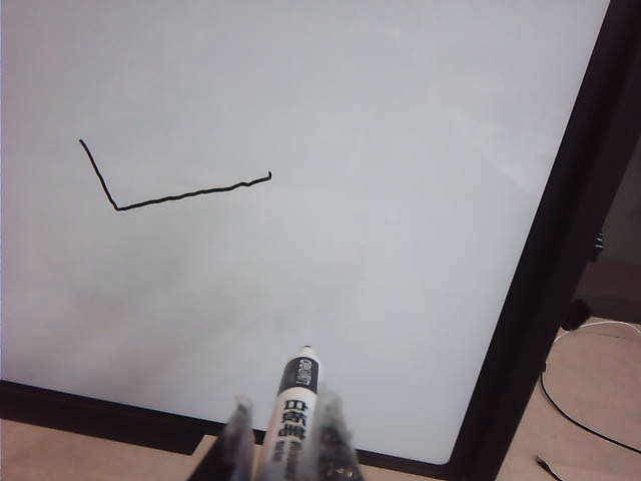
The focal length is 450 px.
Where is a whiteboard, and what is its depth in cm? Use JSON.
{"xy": [352, 151], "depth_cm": 29.4}
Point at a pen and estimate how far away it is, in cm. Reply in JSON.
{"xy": [298, 401], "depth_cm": 10.2}
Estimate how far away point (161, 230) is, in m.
0.331
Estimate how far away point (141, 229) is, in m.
0.332
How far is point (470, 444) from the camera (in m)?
0.376
